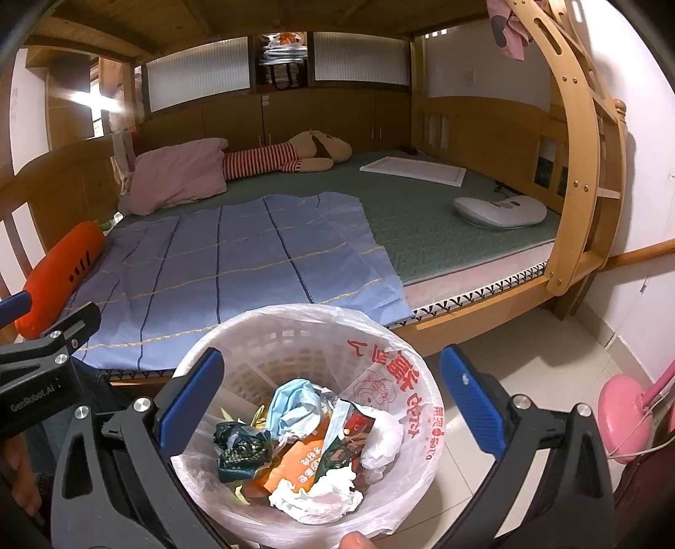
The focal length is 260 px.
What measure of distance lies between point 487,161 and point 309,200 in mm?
990

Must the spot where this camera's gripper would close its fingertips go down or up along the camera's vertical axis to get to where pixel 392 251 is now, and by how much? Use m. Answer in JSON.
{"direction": "up", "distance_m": 0.089}

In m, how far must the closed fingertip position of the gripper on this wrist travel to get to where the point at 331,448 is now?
0.183

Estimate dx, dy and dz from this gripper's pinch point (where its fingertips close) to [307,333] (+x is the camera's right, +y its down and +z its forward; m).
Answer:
(-0.037, 0.041, 0.206)

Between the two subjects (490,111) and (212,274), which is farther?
(490,111)

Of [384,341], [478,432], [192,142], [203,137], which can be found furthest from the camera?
[203,137]

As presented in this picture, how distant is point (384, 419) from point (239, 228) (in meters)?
0.627

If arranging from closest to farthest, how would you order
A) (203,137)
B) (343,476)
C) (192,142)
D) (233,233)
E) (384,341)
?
(343,476), (384,341), (233,233), (192,142), (203,137)

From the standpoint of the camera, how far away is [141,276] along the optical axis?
529 mm

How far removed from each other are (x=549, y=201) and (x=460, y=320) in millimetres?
856

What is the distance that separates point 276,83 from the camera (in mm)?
1377

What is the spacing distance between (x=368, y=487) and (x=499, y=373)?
656 mm

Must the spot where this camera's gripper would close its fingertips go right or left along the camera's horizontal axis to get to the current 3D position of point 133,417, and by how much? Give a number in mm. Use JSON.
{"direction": "left", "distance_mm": 66}

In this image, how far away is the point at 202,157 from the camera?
1052mm

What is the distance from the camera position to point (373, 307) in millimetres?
421

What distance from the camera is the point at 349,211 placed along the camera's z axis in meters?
0.733

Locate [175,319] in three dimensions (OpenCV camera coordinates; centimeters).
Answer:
(-29.2, 8.1, 41.0)

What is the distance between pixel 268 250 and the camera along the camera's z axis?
0.590m

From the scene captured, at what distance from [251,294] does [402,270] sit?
298 millimetres

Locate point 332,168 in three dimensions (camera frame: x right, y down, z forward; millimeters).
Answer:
(-11, -537, 1244)

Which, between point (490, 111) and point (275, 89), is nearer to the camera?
point (490, 111)

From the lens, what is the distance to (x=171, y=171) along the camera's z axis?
0.972 meters

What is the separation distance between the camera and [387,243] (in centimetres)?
60.4

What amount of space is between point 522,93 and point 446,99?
1.801 ft

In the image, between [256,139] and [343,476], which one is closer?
[343,476]

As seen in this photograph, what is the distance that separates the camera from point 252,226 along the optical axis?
70.6 cm

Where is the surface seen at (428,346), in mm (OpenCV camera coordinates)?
(181, 138, 466)
